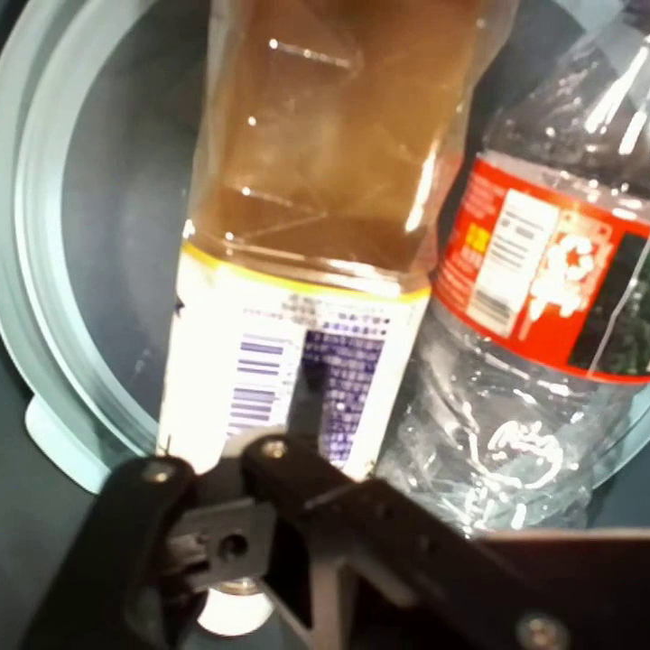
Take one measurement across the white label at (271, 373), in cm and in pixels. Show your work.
True span: about 5.6 cm
Endpoints: (169, 355), (395, 396)
Apparent span = sqrt((395 - 169)^2 + (396 - 355)^2) = 230 px
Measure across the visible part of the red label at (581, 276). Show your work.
True span: about 3.7 cm
Endpoints: (551, 366), (604, 210)
Apparent span = sqrt((604 - 551)^2 + (366 - 210)^2) = 165 px
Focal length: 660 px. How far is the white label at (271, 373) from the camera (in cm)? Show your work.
Depth = focal length * true span / apparent span = 660 * 5.6 / 230 = 16.1 cm
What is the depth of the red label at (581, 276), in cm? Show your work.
Depth = focal length * true span / apparent span = 660 * 3.7 / 165 = 14.8 cm
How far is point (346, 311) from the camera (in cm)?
15.1
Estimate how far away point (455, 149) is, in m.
0.150
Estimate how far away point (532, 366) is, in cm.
15.6
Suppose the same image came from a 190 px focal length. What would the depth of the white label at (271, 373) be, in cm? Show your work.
Depth = focal length * true span / apparent span = 190 * 5.6 / 230 = 4.6 cm
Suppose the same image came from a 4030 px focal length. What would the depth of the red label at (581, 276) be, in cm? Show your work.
Depth = focal length * true span / apparent span = 4030 * 3.7 / 165 = 90.4 cm
